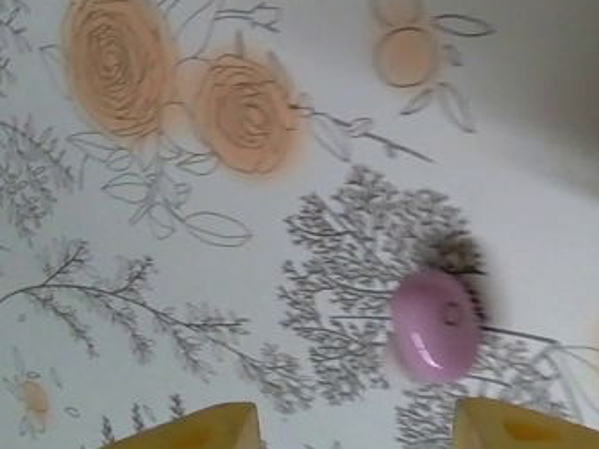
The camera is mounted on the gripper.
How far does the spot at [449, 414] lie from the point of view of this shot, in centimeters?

roughly 14.7cm

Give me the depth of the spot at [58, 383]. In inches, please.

roughly 9.3in

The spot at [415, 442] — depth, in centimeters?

roughly 15.5cm

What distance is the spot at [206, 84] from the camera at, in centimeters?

roughly 15.9cm

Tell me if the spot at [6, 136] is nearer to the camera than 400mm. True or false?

true

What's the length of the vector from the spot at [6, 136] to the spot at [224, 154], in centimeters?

roughly 8.6cm

